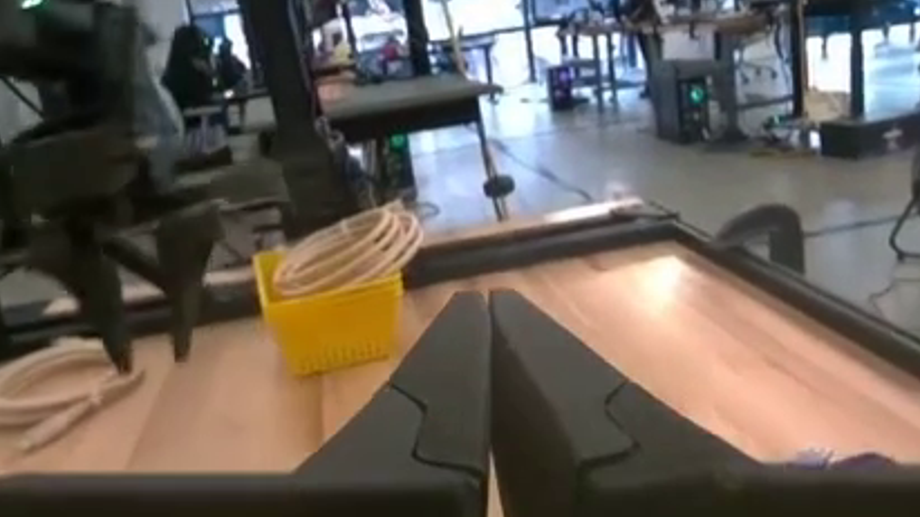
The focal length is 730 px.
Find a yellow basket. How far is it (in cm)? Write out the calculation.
Position in the image: (332, 327)
Edges: (265, 313), (399, 313)
Span in the image = 399 - 265 = 134 px
True span: about 10.9 cm
Distance from the camera = focal length * true span / span in the image = 730 * 10.9 / 134 = 59.4 cm
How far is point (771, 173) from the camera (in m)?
4.22
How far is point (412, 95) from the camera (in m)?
1.40
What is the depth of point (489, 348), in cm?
8.4
